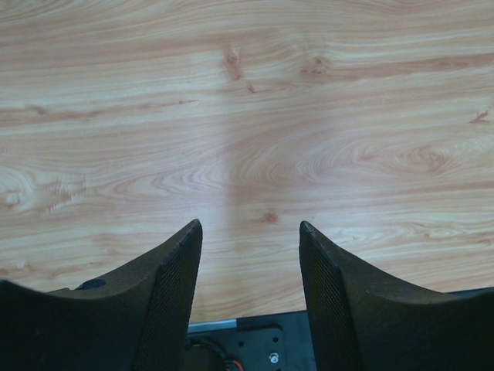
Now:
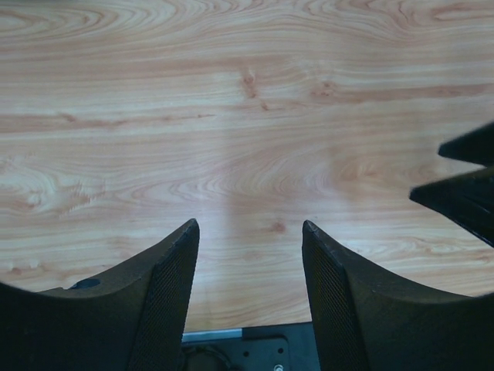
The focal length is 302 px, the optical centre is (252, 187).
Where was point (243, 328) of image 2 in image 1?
[237, 319]
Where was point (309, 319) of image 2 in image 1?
[305, 310]
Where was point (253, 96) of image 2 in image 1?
[238, 77]
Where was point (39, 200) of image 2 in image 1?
[18, 199]
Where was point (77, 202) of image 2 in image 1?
[58, 200]
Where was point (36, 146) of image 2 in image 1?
[8, 142]
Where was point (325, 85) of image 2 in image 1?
[316, 61]
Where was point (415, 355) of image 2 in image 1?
on the gripper
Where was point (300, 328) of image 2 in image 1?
[295, 316]
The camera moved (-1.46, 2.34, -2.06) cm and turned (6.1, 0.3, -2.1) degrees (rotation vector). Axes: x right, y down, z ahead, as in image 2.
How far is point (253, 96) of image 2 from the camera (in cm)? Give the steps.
Same point in image 1: (238, 77)
Lens distortion: small
With the camera's turn undone = (238, 77) rotated by (-6.1, -0.3, 2.1) degrees = (240, 112)
Disparity in y = 112 - 96 = 16 px
Pixels from centre = 112 - 187 = -75 px
Depth = (focal length * move down - pixels from centre * move ahead) / disparity = (302 * 2.34 - (-75) * (-2.06)) / 16 = (706.68 - 154.5) / 16 = 552.18 / 16 = 34.5 cm
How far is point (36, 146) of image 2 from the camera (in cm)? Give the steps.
Same point in image 1: (8, 142)
Lens distortion: small
With the camera's turn undone = (8, 142) rotated by (-6.1, -0.3, 2.1) degrees = (9, 166)
Disparity in x = 9 - 36 = -27 px
Pixels from centre = 9 - 252 = -243 px
Depth = (focal length * move right - pixels from centre * move ahead) / disparity = (302 * (-1.46) - (-243) * (-2.06)) / (-27) = (-440.92 - 500.58) / (-27) = -941.5 / (-27) = 34.9 cm
